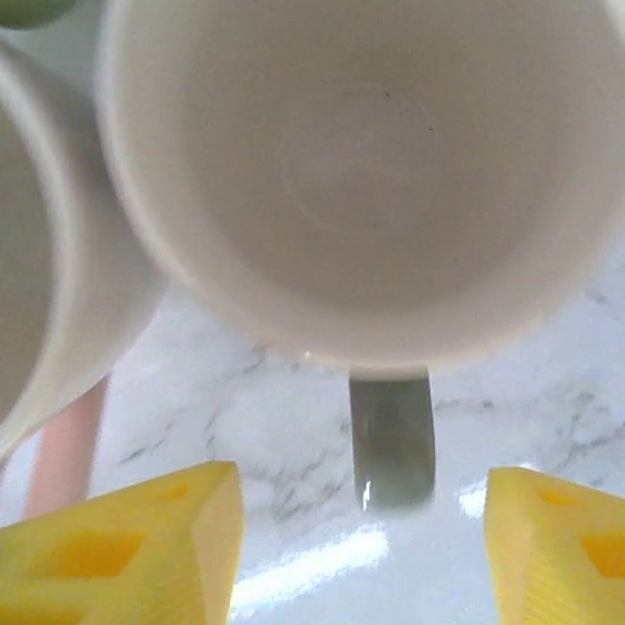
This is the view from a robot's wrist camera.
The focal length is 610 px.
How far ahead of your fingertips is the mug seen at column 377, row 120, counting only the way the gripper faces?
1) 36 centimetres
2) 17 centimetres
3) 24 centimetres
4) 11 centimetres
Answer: 4)
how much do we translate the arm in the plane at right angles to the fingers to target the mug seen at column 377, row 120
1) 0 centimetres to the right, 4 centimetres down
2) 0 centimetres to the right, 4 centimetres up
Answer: 2)
